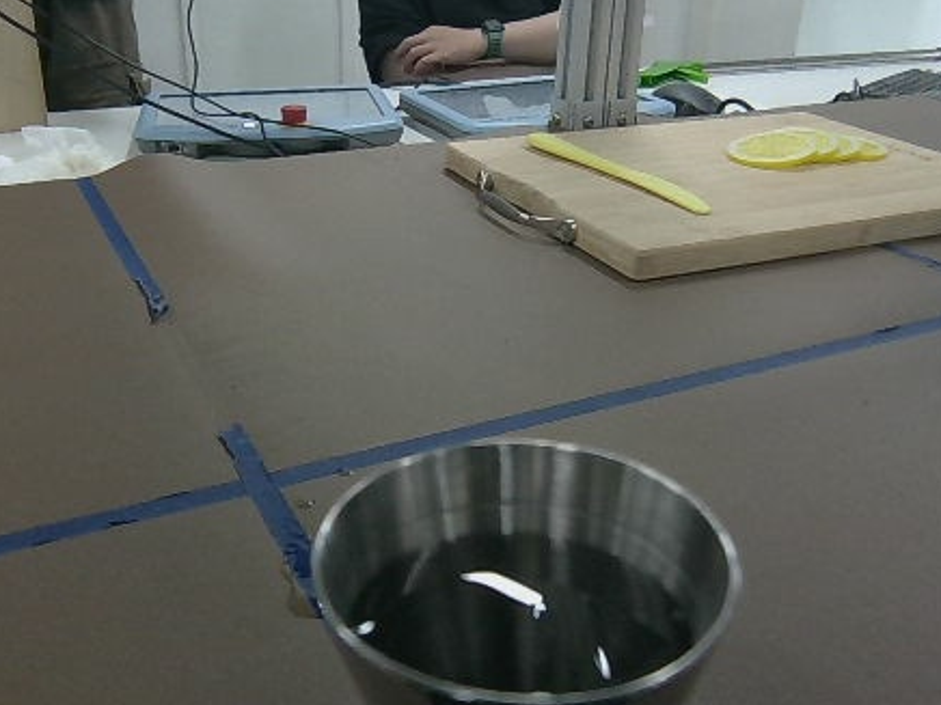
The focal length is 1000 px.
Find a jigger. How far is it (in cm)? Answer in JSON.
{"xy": [523, 621], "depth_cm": 18.6}
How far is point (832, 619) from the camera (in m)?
0.290
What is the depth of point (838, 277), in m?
0.537
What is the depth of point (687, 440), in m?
0.380
